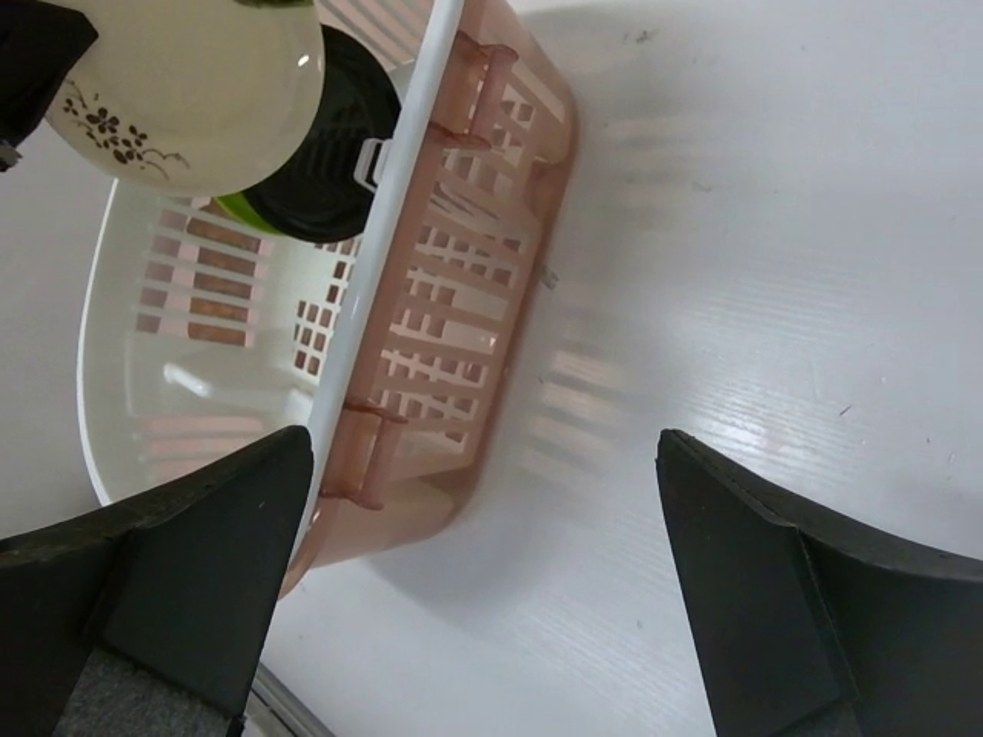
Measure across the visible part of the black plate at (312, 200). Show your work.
Physical span ≈ 14.8 cm
Edge pixels: (291, 235), (375, 59)
Apparent span = √((375 - 291)² + (235 - 59)²) = 195 px
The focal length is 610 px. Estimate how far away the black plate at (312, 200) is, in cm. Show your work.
Depth = focal length · physical span / apparent span = 610 · 14.8 / 195 = 46.3 cm
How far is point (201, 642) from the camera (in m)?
0.097
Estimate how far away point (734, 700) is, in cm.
9.8
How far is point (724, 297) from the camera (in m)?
0.341
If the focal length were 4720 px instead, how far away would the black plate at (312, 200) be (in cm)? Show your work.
Depth = focal length · physical span / apparent span = 4720 · 14.8 / 195 = 358.2 cm
